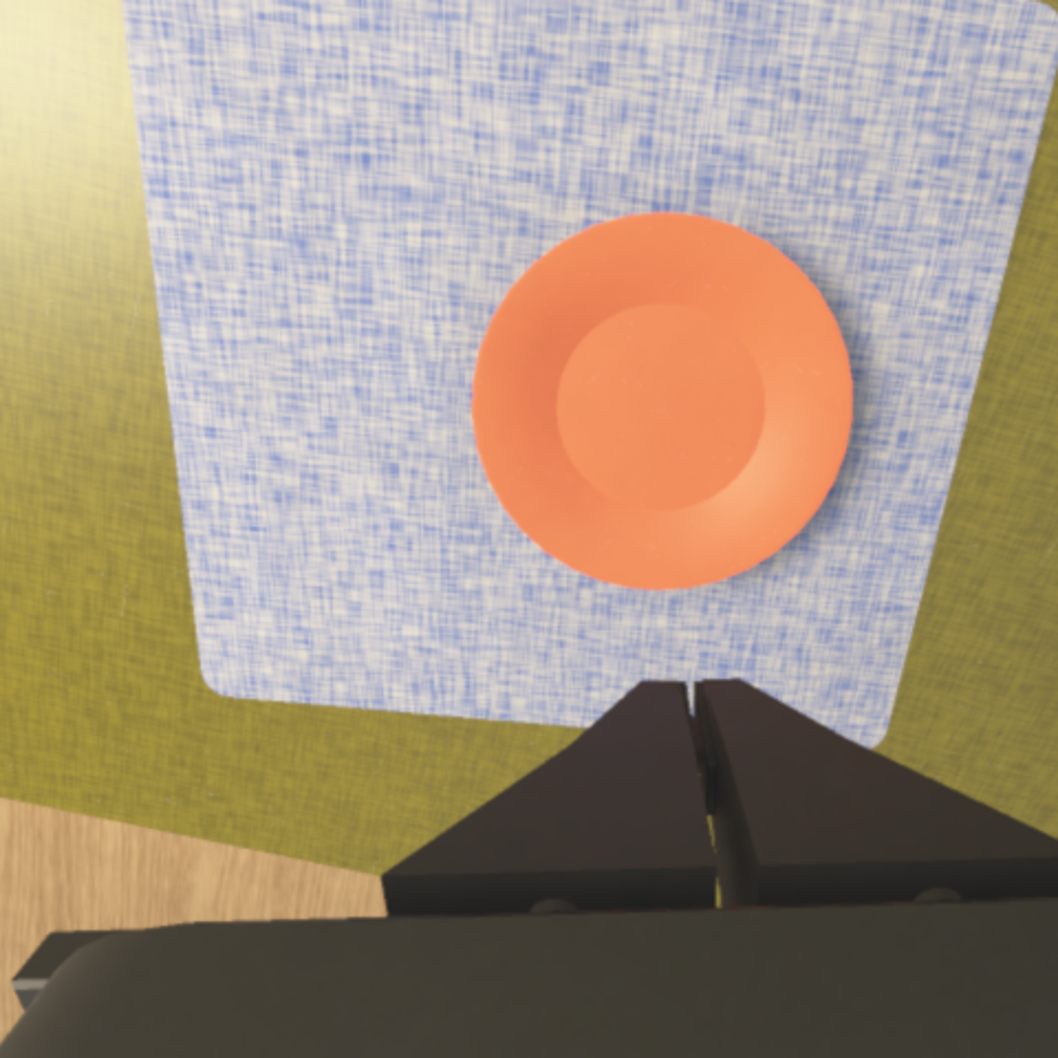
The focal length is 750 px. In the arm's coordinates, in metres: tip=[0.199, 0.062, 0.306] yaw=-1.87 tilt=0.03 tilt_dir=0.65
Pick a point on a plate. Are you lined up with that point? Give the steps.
Plate: at (662, 402)
Spot straight below the gripper: (655, 390)
Error right in the picture ≈ 0.004 m
Error up in the picture ≈ -0.006 m
Picture right, in the arm's axes = (cos(yaw), sin(yaw)) = (cos(-1.87), sin(-1.87)) = (-0.295, -0.956)
Picture up, in the arm's axes = (-sin(yaw), cos(yaw)) = (0.956, -0.295)
Move = error right * picture right + error up * picture up = 0.004 * (-0.295, -0.956) + (-0.006) * (0.956, -0.295) = (-0.007, -0.002) m
New position = tip + move = (0.199, 0.062) + (-0.007, -0.002) = (0.192, 0.060) m
Distance to move = sqrt((-0.007)^2 + (-0.002)^2) = 0.007 m
Lined up (within 0.02 m)? 0.007 < 0.02, so yes
